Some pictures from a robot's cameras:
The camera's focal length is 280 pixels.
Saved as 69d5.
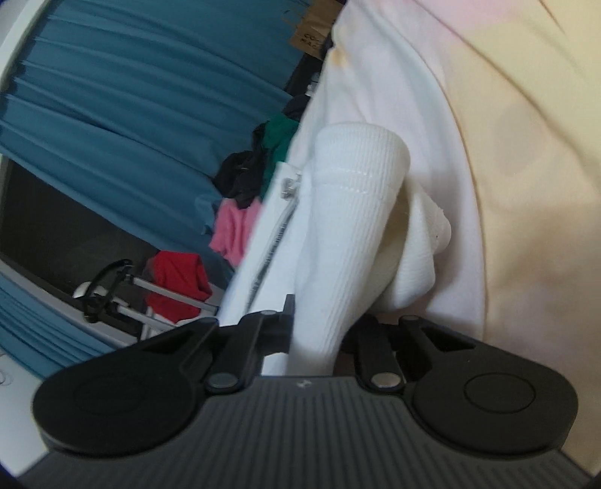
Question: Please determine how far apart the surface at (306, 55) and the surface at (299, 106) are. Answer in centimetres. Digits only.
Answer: 57.3

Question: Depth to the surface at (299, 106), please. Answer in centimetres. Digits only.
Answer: 87.1

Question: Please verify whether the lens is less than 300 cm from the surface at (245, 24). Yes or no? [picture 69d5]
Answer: Yes.

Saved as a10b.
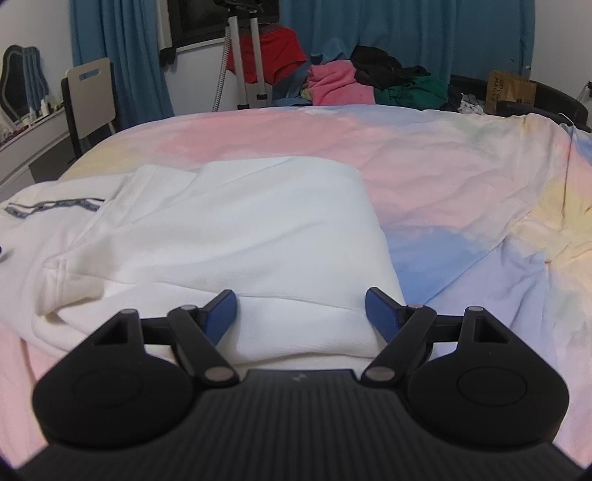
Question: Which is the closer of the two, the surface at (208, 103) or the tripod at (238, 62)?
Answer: tripod at (238, 62)

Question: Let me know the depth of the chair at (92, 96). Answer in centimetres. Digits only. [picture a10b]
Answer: 94.4

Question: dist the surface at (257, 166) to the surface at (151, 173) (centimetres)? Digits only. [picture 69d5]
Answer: 63.8

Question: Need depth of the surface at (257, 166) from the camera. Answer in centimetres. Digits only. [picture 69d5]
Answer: 101.8

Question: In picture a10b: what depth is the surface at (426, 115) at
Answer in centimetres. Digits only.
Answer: 48.2

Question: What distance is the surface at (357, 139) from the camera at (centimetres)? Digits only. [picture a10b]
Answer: 40.5

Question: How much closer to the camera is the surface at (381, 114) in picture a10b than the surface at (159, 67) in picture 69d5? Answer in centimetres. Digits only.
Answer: 61.0

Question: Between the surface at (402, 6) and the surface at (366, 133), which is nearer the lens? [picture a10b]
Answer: surface at (366, 133)

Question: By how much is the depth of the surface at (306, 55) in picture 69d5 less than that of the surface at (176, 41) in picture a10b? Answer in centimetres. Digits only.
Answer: 17.9

